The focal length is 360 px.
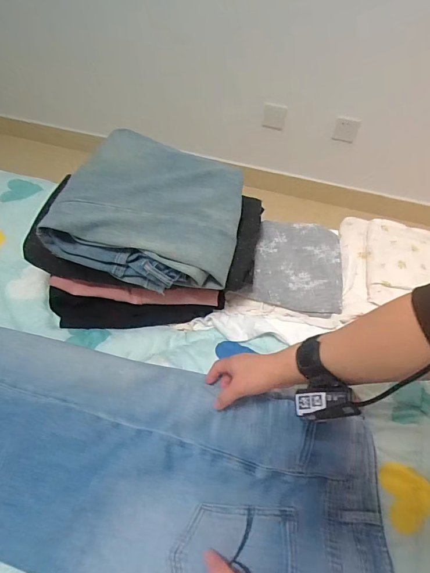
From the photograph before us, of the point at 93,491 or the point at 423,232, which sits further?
the point at 423,232

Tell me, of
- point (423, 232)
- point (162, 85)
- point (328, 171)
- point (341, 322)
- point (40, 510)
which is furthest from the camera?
point (328, 171)

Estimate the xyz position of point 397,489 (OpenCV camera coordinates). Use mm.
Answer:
(259, 288, 513)

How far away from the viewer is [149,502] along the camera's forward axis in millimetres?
496

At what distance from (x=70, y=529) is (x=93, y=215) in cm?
42.6

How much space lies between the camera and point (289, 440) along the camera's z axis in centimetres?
52.3

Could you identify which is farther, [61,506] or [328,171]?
[328,171]

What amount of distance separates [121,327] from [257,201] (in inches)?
14.31

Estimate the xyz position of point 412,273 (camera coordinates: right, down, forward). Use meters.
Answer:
(0.369, -0.024, 0.678)

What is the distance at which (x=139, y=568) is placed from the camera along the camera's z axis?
1.500 feet

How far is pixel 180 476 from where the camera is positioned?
513 mm

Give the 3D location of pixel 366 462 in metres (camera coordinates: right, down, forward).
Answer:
(0.217, 0.252, 0.519)

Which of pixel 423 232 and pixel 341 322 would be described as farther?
pixel 423 232

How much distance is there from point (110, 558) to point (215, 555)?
0.136 meters

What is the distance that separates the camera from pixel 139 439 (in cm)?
52.5

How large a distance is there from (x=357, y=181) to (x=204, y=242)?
4.025 ft

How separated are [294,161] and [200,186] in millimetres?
1079

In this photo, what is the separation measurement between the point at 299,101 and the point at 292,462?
1.279 meters

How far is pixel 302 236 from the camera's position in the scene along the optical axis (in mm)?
710

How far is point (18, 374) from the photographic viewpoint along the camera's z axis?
0.594 meters

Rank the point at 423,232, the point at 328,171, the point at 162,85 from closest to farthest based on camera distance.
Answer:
the point at 423,232 → the point at 162,85 → the point at 328,171

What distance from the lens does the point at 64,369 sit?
1.962ft

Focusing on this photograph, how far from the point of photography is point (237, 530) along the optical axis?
0.482m
